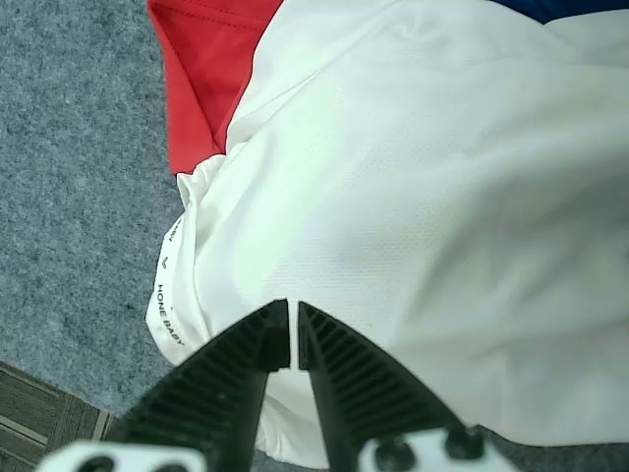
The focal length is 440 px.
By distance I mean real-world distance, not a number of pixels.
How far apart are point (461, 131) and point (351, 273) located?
0.196ft

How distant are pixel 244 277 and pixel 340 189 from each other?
47mm

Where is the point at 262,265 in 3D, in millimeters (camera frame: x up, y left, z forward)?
(-10, 18, 156)

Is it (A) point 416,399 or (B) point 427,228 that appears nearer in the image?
(A) point 416,399

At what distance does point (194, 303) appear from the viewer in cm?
17.0

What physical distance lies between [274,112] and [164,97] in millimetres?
86

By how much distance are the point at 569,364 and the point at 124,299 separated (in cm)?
23.6

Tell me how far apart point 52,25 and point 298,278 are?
216 millimetres

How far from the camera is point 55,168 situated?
263mm

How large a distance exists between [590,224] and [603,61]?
0.180 ft

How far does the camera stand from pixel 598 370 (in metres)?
0.175

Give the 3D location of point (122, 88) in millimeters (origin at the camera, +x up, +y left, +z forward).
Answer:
(83, 106, 248)

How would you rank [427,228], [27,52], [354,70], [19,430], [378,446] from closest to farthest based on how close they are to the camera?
[378,446]
[427,228]
[354,70]
[27,52]
[19,430]

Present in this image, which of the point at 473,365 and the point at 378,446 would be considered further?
the point at 473,365

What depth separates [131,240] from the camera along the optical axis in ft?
0.866

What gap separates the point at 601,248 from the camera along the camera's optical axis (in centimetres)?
16.2

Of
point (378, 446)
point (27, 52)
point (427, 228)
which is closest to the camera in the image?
point (378, 446)

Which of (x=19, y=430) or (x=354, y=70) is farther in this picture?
(x=19, y=430)

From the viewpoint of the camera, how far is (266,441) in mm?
204

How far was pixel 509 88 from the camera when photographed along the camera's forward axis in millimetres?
149

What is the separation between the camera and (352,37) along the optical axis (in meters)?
0.183

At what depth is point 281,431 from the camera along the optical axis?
0.661ft

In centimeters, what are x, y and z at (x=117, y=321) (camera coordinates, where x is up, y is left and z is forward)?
(-5.2, 12.1, 27.5)
